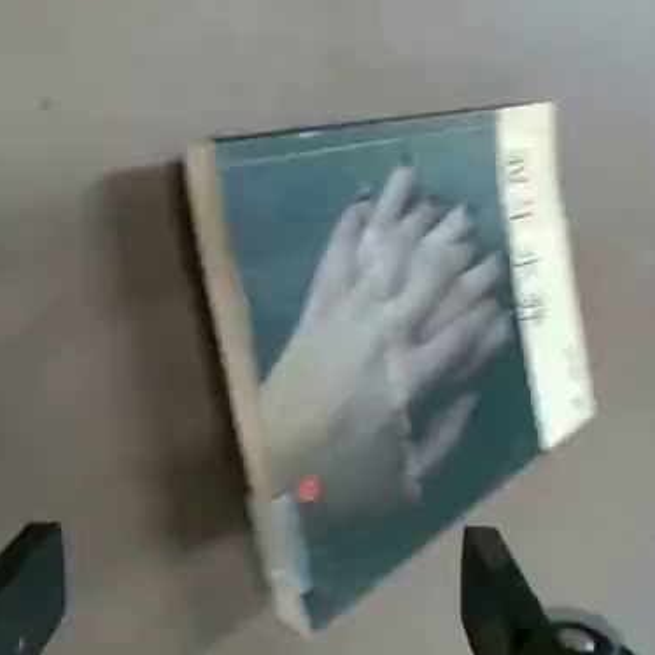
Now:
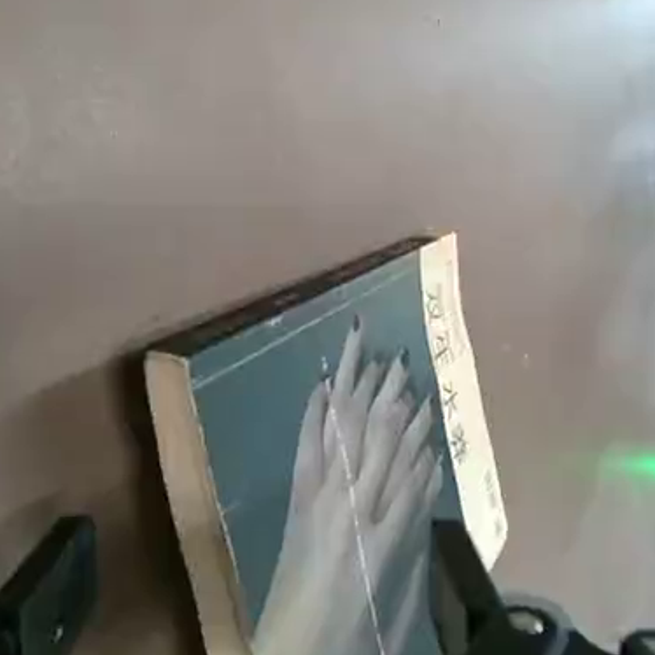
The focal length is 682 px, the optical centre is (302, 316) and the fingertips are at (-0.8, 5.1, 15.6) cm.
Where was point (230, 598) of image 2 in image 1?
[244, 345]
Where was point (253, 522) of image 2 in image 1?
[270, 291]
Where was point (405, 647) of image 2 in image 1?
[440, 465]
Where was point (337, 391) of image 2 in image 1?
[377, 214]
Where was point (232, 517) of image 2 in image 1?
[249, 280]
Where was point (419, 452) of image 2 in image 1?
[479, 300]
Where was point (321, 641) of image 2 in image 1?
[338, 418]
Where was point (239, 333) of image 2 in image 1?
[269, 136]
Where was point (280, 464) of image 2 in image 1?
[305, 256]
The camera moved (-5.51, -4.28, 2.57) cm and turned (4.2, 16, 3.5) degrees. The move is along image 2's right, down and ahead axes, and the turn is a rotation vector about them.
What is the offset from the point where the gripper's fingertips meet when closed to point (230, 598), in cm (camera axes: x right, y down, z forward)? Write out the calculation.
In image 1: (244, 345)
Lens distortion: small
With the camera's turn undone = (244, 345) rotated by (-4.2, -16, -3.5) degrees = (45, 409)
Shift in y = 409 - 598 = -189 px
Pixels from centre = 409 - 316 = 93 px
Depth = (focal length * move down - pixels from centre * move ahead) / shift = (682 * (-4.28) - 93 * 2.57) / (-189) = (-2918.96 - 239.01) / (-189) = -3157.97 / (-189) = 16.7 cm
Right of the camera = (x - centre x) * depth / focal length = (230 - 302) * 16.7 / 682 = -1.8 cm
Down from the camera = (y - centre y) * depth / focal length = (598 - 316) * 16.7 / 682 = 6.9 cm
From the fingertips = (right, down, depth) - fingertips = (-1.8, 6.9, 16.7) - (-0.8, 5.1, 15.6) = (-1.0, 1.8, 1.1) cm
Is that point where the fingertips would close? no
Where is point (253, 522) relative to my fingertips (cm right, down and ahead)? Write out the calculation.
In image 1: (270, 291)
Lens distortion: small
With the camera's turn undone = (270, 291) rotated by (-4.2, -16, -3.5) degrees = (71, 350)
Shift in x = 71 - 253 = -182 px
Pixels from centre = 71 - 302 = -231 px
Depth = (focal length * move right - pixels from centre * move ahead) / shift = (682 * (-5.51) - (-231) * 2.57) / (-182) = (-3757.82 - (-593.67)) / (-182) = -3164.15 / (-182) = 17.4 cm
Right of the camera = (x - centre x) * depth / focal length = (253 - 302) * 17.4 / 682 = -1.3 cm
Down from the camera = (y - centre y) * depth / focal length = (522 - 316) * 17.4 / 682 = 5.3 cm
From the fingertips = (right, down, depth) - fingertips = (-1.3, 5.3, 17.4) - (-0.8, 5.1, 15.6) = (-0.5, 0.2, 1.8) cm
Is that point where the fingertips would close? no
